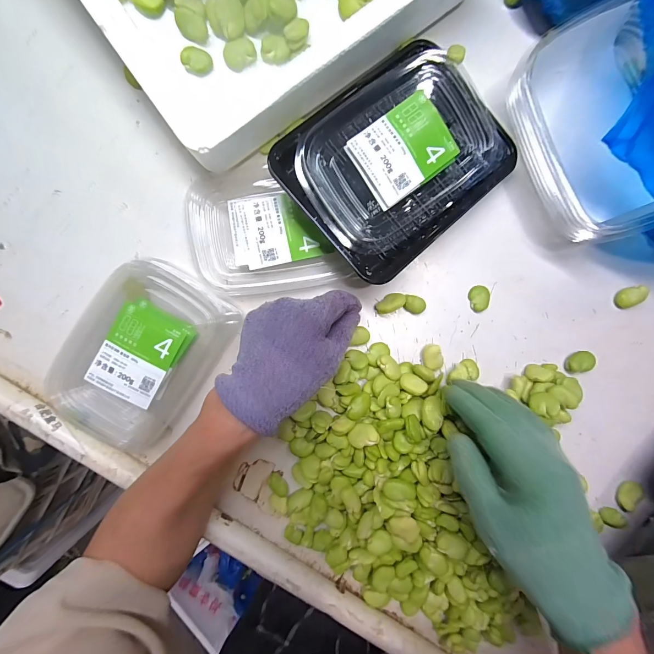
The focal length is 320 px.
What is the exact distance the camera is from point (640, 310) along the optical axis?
0.303m

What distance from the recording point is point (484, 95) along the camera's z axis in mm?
297

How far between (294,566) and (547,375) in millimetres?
294

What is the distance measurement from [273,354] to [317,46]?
0.265m

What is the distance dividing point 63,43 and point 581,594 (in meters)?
0.612

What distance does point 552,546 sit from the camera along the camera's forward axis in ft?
0.607

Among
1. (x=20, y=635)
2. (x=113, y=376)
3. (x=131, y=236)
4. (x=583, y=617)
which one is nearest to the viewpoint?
(x=583, y=617)

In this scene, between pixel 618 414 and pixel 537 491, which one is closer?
pixel 537 491

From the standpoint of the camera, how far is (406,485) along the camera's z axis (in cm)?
27.5

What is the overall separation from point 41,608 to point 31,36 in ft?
1.641

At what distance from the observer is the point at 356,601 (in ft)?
0.979

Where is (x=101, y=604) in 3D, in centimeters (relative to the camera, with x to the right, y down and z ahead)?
(-15.5, 19.0, 21.8)

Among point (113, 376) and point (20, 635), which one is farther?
point (113, 376)

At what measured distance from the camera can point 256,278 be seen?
0.310m

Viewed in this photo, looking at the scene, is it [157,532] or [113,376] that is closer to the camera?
[157,532]

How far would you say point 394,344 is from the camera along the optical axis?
1.017 ft

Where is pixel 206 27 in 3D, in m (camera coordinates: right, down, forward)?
(-0.099, -0.247, 0.263)

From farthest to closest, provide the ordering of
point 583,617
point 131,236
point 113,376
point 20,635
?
1. point 131,236
2. point 113,376
3. point 20,635
4. point 583,617

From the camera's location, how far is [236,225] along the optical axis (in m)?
0.292

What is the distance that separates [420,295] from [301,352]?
14.5 cm

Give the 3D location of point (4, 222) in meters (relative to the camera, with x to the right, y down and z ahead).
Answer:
(-0.314, -0.102, 0.311)

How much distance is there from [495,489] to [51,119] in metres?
0.500

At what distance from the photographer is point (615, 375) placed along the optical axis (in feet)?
0.993
